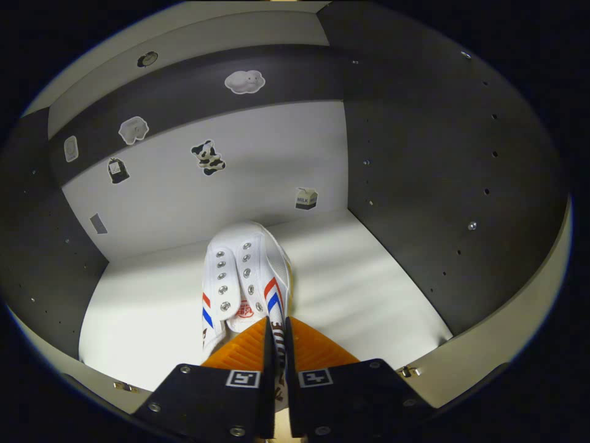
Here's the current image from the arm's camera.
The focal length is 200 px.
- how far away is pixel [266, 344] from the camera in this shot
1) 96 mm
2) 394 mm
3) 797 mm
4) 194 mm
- 1
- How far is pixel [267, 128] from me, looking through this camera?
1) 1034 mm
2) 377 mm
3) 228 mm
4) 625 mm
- 3
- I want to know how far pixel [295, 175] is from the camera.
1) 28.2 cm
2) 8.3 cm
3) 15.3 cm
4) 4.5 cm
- 1
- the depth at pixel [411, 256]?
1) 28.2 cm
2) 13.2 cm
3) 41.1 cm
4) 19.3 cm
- 4
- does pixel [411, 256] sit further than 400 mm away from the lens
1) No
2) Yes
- 1
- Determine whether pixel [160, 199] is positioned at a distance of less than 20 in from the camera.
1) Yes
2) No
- 1
